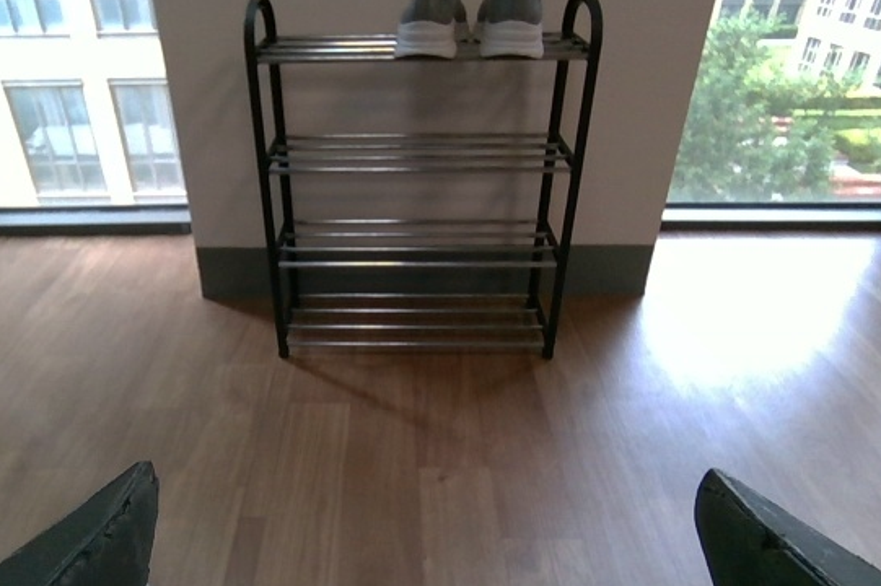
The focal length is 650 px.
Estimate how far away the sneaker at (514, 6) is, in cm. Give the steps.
Real size ≈ 8.5 cm
Endpoints: (481, 6), (541, 6)
Size in the image = 541 - 481 = 60 px
Distance from the camera = focal length · real size / size in the image = 650 · 8.5 / 60 = 92.1 cm
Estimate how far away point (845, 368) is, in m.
1.125
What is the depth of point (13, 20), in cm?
155.4
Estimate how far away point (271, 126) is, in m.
1.263
